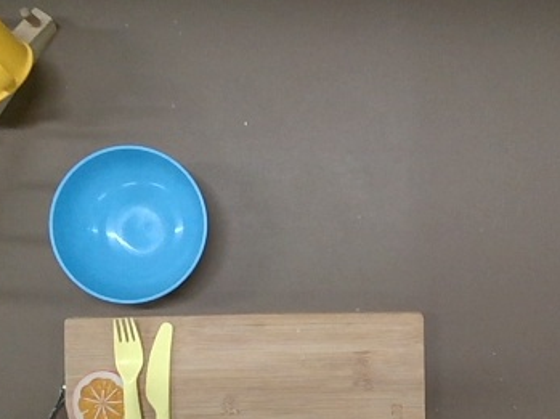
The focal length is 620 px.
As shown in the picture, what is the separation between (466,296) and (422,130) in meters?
0.161

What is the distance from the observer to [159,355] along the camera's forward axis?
563mm

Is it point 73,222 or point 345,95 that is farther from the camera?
point 345,95

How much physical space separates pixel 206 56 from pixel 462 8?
0.814ft

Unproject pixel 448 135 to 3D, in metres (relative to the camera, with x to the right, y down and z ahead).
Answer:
(0.160, -0.069, 0.588)

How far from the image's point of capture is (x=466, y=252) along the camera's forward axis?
57.7 centimetres

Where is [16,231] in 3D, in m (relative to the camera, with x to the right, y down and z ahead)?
(-0.246, 0.022, 0.596)

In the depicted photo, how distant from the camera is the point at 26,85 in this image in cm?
60.8

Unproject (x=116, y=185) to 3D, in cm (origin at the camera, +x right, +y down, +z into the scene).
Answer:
(-14.7, -2.1, 57.3)

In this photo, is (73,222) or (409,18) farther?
(409,18)

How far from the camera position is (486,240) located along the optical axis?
57.7 cm

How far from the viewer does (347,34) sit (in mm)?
601

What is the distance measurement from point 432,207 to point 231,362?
0.236 meters

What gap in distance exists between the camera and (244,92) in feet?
1.969

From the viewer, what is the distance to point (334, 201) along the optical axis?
0.587 m

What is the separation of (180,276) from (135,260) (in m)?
0.057

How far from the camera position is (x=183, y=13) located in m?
0.609

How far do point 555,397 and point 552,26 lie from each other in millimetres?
353

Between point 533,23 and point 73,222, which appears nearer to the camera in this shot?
point 73,222

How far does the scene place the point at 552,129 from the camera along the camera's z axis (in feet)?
1.919

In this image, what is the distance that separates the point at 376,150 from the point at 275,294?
0.544ft
